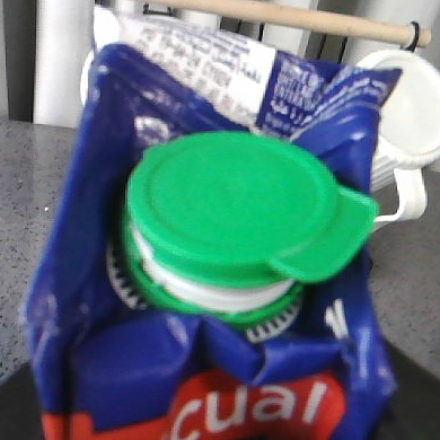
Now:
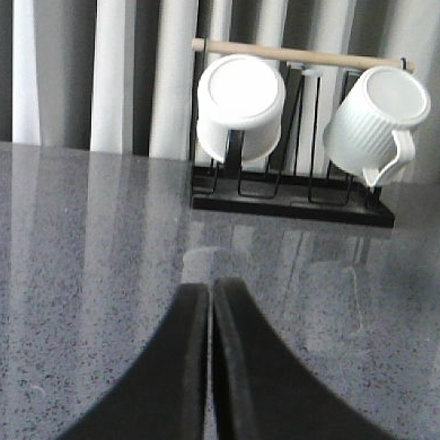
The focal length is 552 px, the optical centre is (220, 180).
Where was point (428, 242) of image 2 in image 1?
[419, 302]
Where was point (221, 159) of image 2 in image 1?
hidden
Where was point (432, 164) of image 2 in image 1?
hidden
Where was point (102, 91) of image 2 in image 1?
out of view
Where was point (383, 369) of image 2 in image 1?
out of view
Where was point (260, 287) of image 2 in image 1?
out of view
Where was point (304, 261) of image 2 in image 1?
hidden
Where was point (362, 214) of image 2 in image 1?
hidden
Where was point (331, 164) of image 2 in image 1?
hidden
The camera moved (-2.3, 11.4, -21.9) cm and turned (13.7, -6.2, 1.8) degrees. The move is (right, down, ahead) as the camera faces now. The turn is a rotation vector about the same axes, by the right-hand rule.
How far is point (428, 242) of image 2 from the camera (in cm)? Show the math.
Same point in image 1: (419, 302)
Lens distortion: small
Without the rotation = (419, 302) rotated by (-13.7, 6.2, -1.8) degrees = (518, 453)
Shift in y = 453 − 242 = 211 px
Pixels from centre = 453 − 180 = 273 px
Depth = (focal length × move down − pixels from centre × move ahead) ÷ shift = (552 × 11.4 − 273 × (-21.9)) ÷ 211 = (6292.8 − (-5978.7)) ÷ 211 = 12271.5 ÷ 211 = 58.2 cm
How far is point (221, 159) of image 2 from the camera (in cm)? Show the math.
Same point in image 1: hidden, so can't triangulate
Depth by eye ≈ 58.5 cm
